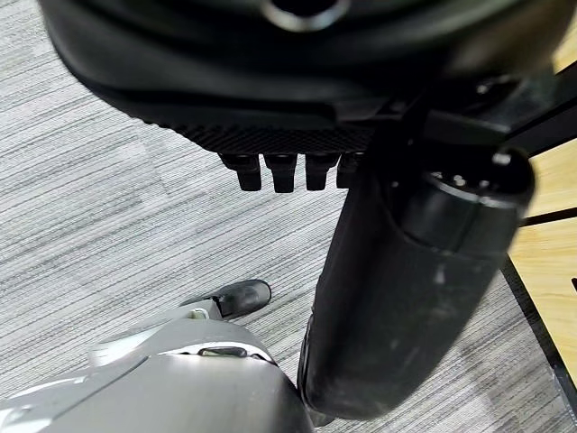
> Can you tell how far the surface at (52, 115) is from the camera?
about 0.580 meters
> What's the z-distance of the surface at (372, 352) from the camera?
about 0.064 meters
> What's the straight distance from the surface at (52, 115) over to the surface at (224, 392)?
about 0.765 meters
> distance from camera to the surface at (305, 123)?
about 0.060 meters
